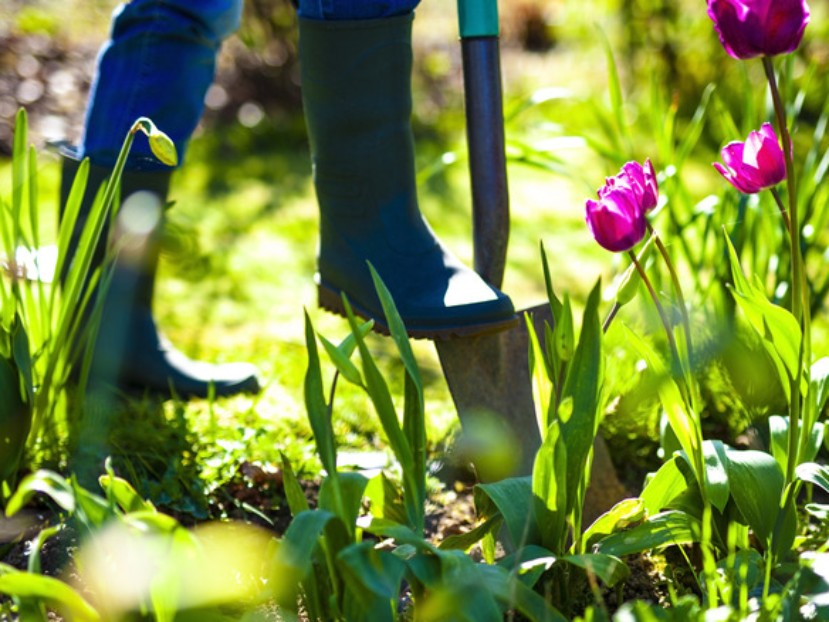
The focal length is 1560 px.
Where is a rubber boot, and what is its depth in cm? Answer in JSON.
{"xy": [379, 185], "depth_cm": 180.5}
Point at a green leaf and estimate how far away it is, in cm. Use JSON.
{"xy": [381, 396], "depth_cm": 138.4}
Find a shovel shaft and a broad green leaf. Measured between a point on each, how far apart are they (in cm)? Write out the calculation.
Shovel shaft: pixel (487, 156), depth ≈ 177.3 cm
Broad green leaf: pixel (584, 404), depth ≈ 143.3 cm
Offset in the image plane ≈ 27.6 cm
Depth offset = 177.3 − 143.3 = 34.0 cm
Distance = √(offset in the image plane² + depth offset²) = √(27.6² + 34.0²) = 43.8 cm
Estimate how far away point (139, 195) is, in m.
1.864
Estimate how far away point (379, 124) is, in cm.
178.6
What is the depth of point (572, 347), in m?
1.441
